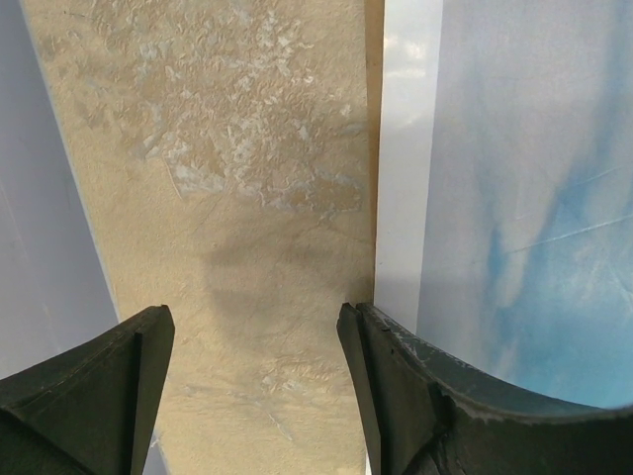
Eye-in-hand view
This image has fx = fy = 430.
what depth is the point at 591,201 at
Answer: approx. 11.6 centimeters
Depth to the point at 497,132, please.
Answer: approx. 11.6 centimeters
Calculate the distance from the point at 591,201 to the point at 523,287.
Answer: approx. 3.0 centimeters
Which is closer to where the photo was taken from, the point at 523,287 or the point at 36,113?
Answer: the point at 523,287
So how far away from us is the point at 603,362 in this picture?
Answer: approx. 13.0 centimeters
